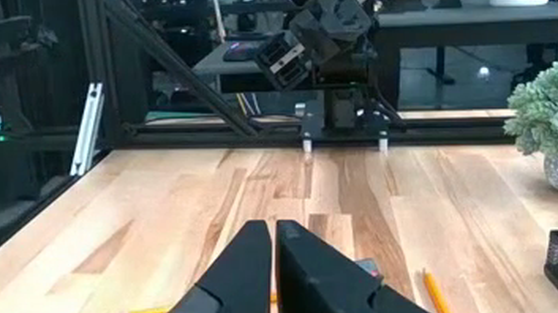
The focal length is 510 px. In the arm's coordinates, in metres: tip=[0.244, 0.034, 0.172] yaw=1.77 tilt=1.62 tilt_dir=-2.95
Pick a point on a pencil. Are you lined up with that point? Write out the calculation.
Pencil: pixel (432, 286)
Where the gripper would land if lowered vertically: below the image
Error right in the image: about 0.136 m
Error up in the image: about 0.256 m
Image right, in the arm's axes = (cos(yaw), sin(yaw)) = (cos(1.77), sin(1.77)) = (-0.198, 0.980)
Image up, in the arm's axes = (-sin(yaw), cos(yaw)) = (-0.980, -0.198)
Move = error right * image right + error up * image up = 0.136 * (-0.198, 0.980) + 0.256 * (-0.980, -0.198) = (-0.278, 0.083) m
Goal = tip + move = (0.244, 0.034) + (-0.278, 0.083) = (-0.034, 0.117) m
Length of the move = sqrt((-0.278)^2 + 0.083^2) = 0.290 m
Lined up (within 0.02 m)? 0.290 >= 0.02, so no
